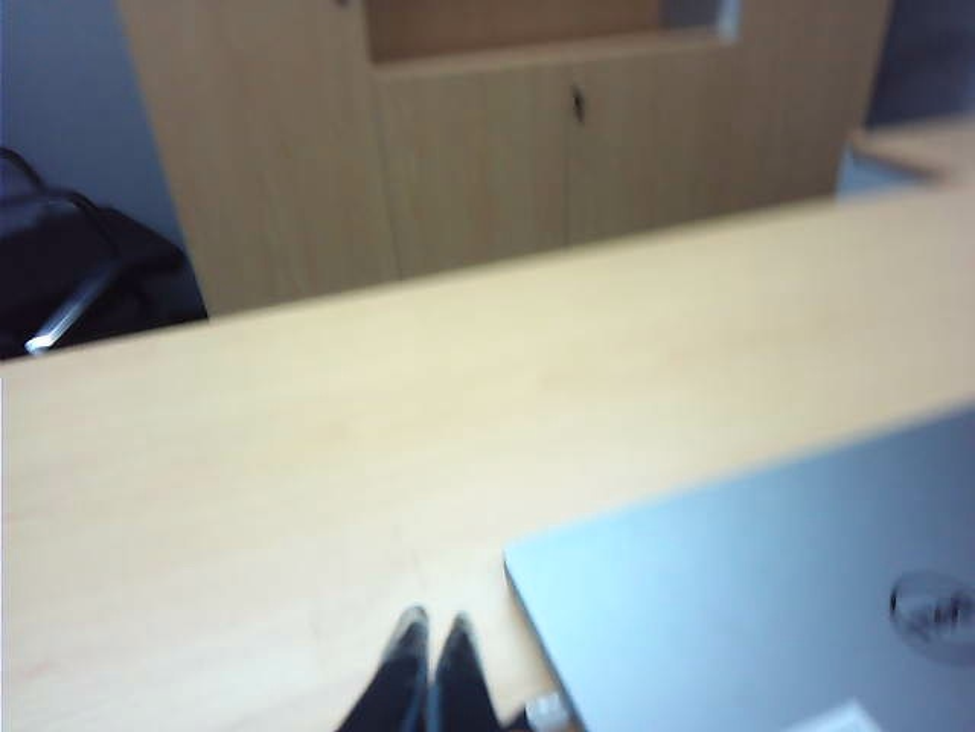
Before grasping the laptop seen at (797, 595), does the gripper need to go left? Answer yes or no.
No
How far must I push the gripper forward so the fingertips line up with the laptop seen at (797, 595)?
16.0 cm
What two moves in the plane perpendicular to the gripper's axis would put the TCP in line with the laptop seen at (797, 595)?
14.1 cm to the right, 16.1 cm down
